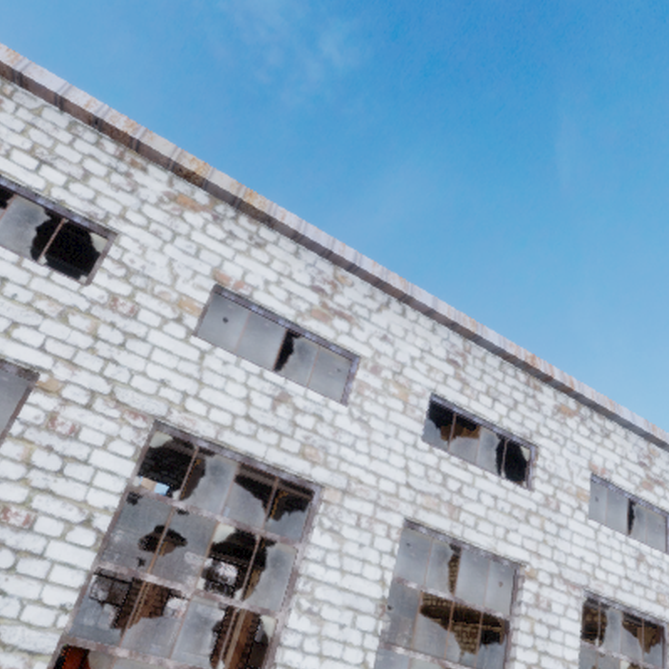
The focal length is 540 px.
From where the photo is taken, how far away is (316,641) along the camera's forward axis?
759 cm

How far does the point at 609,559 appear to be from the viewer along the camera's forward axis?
35.7 ft

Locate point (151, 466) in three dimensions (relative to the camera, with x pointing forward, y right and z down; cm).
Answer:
(2475, -856, 635)

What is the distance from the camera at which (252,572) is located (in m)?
24.8

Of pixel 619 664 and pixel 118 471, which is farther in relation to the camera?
pixel 619 664

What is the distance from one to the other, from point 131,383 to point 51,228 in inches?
256

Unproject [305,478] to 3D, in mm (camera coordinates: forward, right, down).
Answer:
(8520, -459, 2392)

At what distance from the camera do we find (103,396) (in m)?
7.64

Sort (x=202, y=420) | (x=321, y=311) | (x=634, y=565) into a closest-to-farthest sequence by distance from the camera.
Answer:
(x=202, y=420)
(x=321, y=311)
(x=634, y=565)

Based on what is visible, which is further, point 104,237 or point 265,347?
point 265,347

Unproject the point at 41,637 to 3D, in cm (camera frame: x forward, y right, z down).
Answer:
(621, -359, 373)

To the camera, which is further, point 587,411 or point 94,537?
point 587,411

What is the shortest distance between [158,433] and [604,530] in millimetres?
9489

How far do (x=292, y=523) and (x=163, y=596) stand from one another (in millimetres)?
6968

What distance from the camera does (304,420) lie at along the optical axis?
8.91m

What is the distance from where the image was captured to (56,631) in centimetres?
630

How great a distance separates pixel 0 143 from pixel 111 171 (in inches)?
59.0

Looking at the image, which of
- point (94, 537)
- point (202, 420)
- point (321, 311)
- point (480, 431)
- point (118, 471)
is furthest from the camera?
point (480, 431)

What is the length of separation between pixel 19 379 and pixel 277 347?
7.29 meters

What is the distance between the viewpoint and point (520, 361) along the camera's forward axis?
37.6 feet

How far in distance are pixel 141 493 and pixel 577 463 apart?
9.09 m

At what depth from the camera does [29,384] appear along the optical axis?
7421mm

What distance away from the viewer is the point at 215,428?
818 cm
